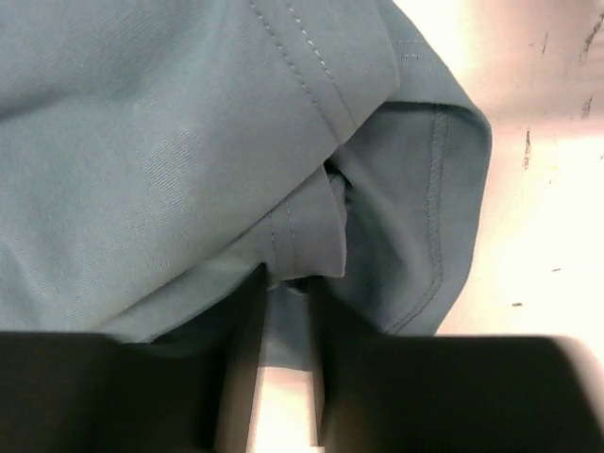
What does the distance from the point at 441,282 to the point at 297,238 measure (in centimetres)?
6.8

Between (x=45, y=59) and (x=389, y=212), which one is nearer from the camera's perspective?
(x=45, y=59)

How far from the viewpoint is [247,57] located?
0.096 m

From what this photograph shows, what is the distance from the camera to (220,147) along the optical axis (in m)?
0.100

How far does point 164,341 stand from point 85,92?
72 mm

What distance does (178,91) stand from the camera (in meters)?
0.098

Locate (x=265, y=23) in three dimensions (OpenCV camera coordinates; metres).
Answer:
(-0.010, -0.055, 0.096)

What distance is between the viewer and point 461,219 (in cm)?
14.8

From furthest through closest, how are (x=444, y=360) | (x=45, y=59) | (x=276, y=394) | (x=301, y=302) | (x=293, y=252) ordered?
(x=276, y=394), (x=301, y=302), (x=293, y=252), (x=45, y=59), (x=444, y=360)

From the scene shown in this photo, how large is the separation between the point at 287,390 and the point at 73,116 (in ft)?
0.502

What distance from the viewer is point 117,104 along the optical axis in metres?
0.100

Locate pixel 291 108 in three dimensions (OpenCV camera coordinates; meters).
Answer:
(-0.003, -0.035, 0.103)

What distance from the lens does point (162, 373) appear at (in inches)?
1.99

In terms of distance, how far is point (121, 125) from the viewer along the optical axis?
0.100 m

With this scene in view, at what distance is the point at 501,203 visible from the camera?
152mm

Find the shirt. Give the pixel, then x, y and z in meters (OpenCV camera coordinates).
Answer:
[142, 123], at (-0.043, -0.029, 0.099)

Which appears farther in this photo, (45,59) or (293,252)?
(293,252)

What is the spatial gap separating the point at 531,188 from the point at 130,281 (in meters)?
0.154
